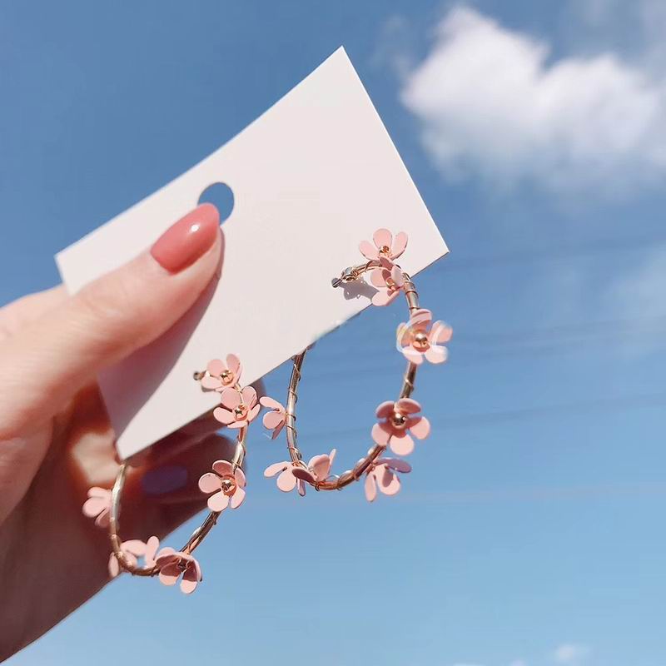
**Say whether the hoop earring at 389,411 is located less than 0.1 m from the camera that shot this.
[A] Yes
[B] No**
[B] No

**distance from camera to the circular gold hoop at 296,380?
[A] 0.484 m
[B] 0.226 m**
[B] 0.226 m

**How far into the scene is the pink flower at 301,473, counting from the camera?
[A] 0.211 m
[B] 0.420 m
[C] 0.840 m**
[A] 0.211 m

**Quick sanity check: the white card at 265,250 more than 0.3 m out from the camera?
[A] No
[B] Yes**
[A] No

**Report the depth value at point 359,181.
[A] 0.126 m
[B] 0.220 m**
[B] 0.220 m

